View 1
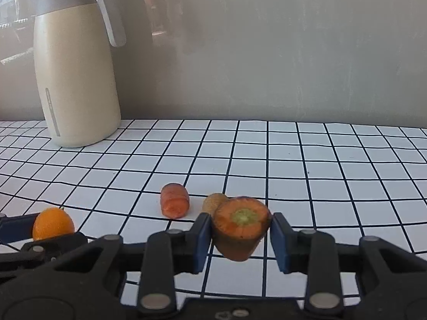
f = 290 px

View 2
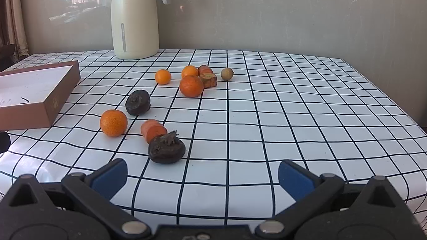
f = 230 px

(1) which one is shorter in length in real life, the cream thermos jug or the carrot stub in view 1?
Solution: carrot stub
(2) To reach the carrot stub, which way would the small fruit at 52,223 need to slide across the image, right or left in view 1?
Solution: right
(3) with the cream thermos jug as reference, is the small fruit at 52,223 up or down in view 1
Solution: down
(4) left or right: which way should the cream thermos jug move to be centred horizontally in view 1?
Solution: right
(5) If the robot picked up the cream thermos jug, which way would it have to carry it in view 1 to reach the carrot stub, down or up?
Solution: down
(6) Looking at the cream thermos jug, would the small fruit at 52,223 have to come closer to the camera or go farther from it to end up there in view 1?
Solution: farther
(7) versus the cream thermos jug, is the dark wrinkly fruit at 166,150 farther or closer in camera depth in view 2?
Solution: closer
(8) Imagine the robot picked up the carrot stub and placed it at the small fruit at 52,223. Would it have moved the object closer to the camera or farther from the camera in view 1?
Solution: closer
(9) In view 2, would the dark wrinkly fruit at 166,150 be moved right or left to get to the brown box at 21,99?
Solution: left
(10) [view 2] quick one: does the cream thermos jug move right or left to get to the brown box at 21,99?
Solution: left
